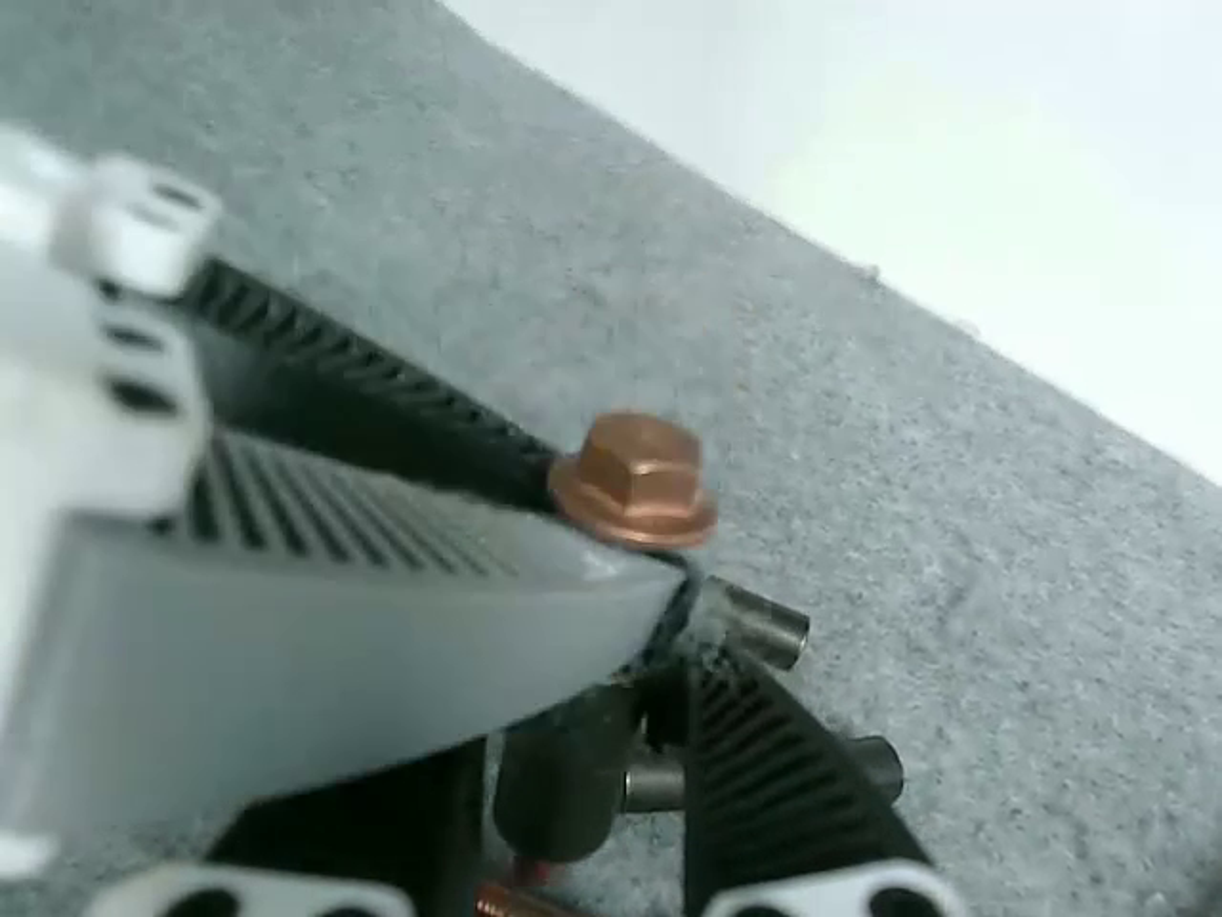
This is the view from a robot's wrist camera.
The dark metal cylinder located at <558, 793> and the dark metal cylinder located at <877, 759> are 0.134 meters apart.
